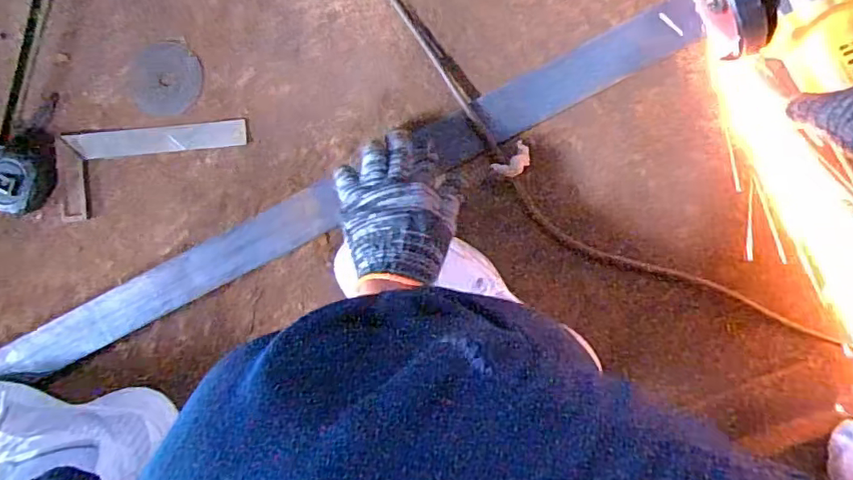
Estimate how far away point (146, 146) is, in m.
0.565
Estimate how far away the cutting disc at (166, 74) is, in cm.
56.2
